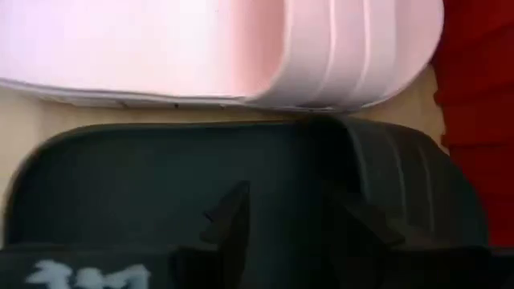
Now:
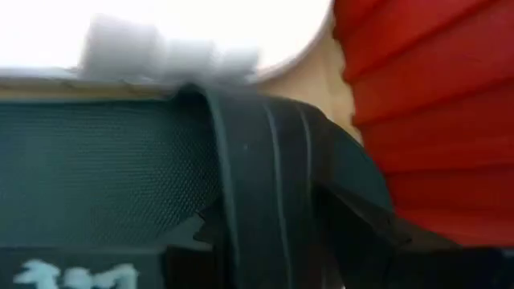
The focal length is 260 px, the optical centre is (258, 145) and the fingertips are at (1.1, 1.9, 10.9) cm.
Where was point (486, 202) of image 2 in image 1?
out of view
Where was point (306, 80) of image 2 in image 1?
[406, 104]
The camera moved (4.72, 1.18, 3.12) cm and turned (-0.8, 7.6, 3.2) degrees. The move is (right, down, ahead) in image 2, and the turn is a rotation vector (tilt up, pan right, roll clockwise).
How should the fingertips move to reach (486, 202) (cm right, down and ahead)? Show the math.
Match in image 1: out of view, so can't triangulate
Depth ~ 10.6 cm
Right of the camera = (x - centre x) * depth / focal length = (486 - 258) * 10.6 / 260 = 9.3 cm
Down from the camera = (y - centre y) * depth / focal length = (202 - 145) * 10.6 / 260 = 2.3 cm
Offset = (right, down, depth) - fingertips = (9.3, 2.3, 10.6) - (1.1, 1.9, 10.9) = (8.2, 0.4, -0.3) cm
Would closing now pinch that exact spot? no
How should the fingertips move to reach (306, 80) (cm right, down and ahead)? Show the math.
Match in image 1: (406, 104)
Lens distortion: small
Without the rotation = (406, 104) rotated by (0.8, -7.6, -3.2) degrees = (361, 96)
Parallax in x = 361 - 306 = 55 px
Pixels from centre = 361 - 258 = 103 px
Depth = (focal length * move right - pixels from centre * move ahead) / parallax = (260 * 4.72 - 103 * 3.12) / 55 = (1227.2 - 321.36) / 55 = 905.84 / 55 = 16.5 cm
Right of the camera = (x - centre x) * depth / focal length = (306 - 258) * 16.5 / 260 = 3.0 cm
Down from the camera = (y - centre y) * depth / focal length = (80 - 145) * 16.5 / 260 = -4.1 cm
Offset = (right, down, depth) - fingertips = (3.0, -4.1, 16.5) - (1.1, 1.9, 10.9) = (1.9, -6.0, 5.6) cm
Would closing now pinch that exact spot? no
